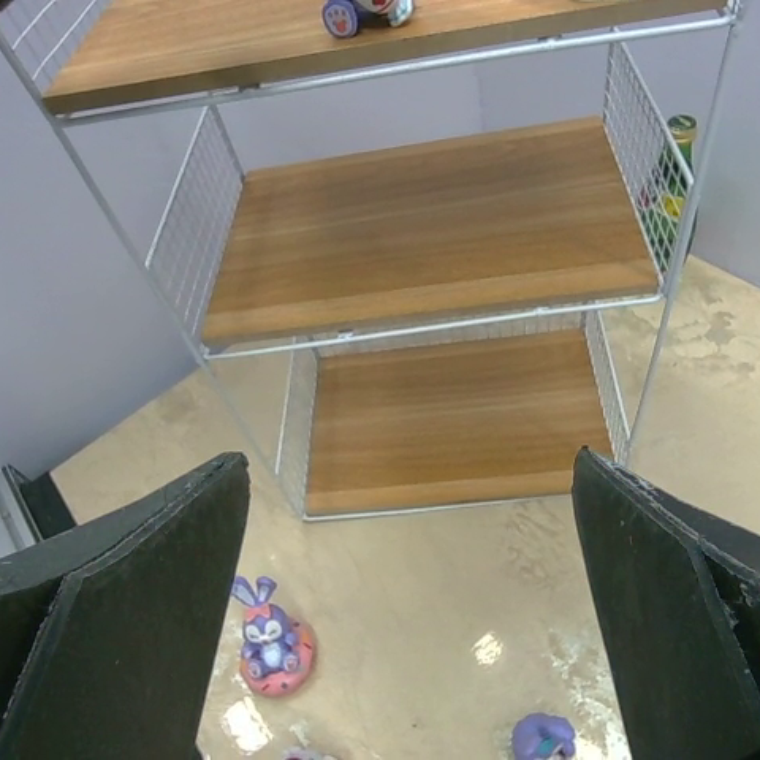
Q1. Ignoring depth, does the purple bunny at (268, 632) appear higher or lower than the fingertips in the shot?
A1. In the shot, the purple bunny at (268, 632) appears lower than the fingertips.

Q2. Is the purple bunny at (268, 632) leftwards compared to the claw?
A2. Yes.

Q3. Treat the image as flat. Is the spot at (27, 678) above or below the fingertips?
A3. The spot at (27, 678) appears below the fingertips in the image.

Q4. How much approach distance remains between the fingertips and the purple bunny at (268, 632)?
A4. 85 millimeters ahead.

